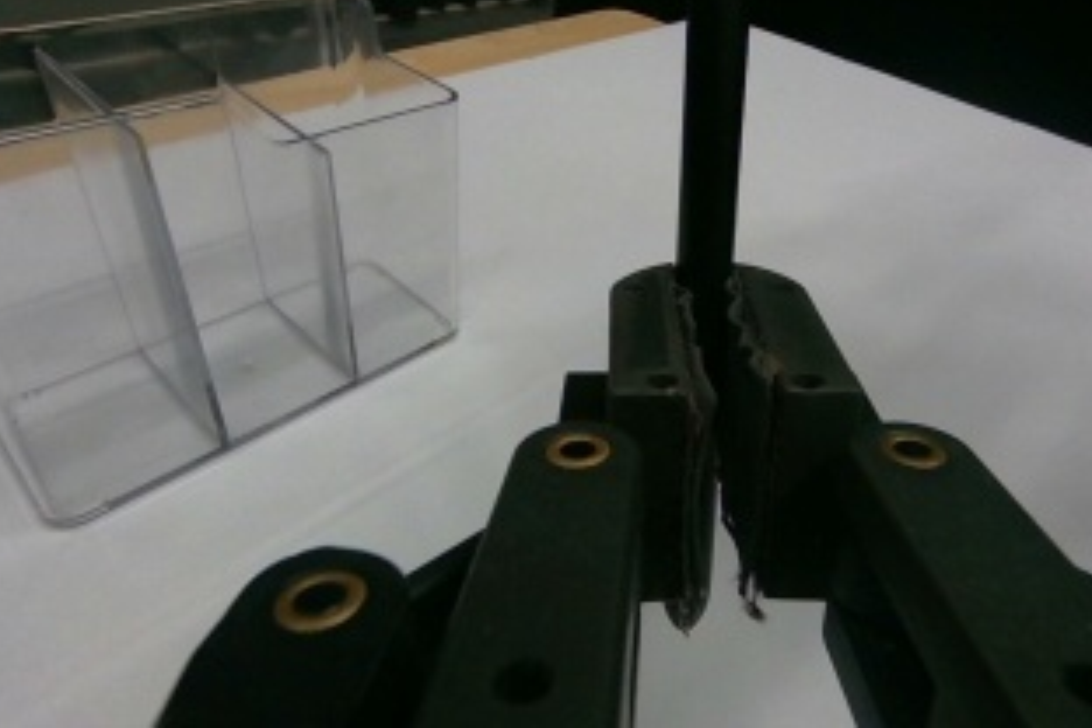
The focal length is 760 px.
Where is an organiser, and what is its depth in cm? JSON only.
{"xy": [173, 194], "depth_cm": 16.8}
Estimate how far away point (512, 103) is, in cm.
42.8
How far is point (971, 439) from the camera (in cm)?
25.3
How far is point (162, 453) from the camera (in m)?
0.20
